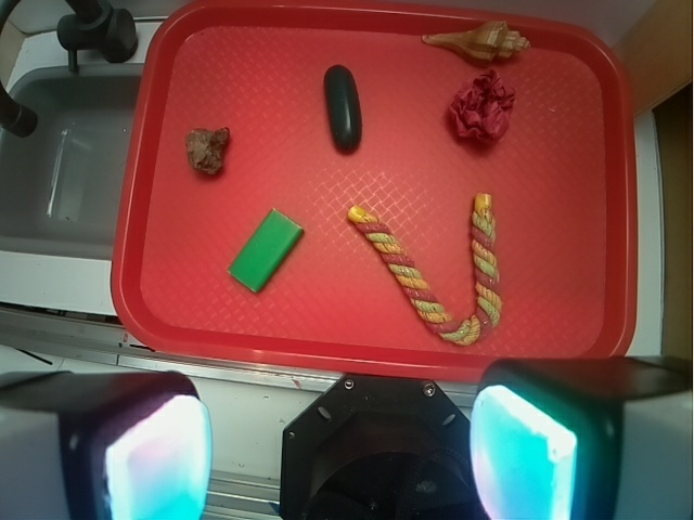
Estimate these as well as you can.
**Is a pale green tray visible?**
No

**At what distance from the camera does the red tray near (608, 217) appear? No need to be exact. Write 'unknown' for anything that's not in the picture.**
About 28 centimetres

